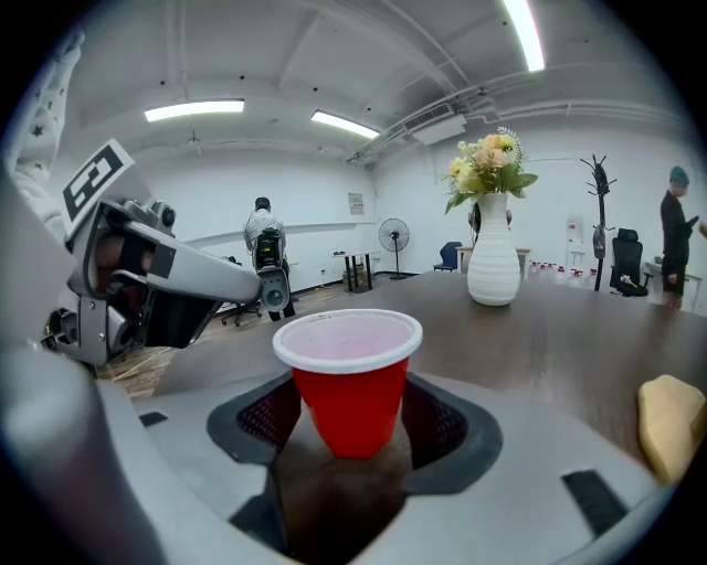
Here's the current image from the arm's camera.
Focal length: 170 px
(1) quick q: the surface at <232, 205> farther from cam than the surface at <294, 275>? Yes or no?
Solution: no
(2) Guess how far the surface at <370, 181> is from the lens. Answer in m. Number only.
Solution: 3.69
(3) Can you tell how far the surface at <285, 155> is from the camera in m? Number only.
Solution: 2.55
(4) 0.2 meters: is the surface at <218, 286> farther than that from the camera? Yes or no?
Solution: no
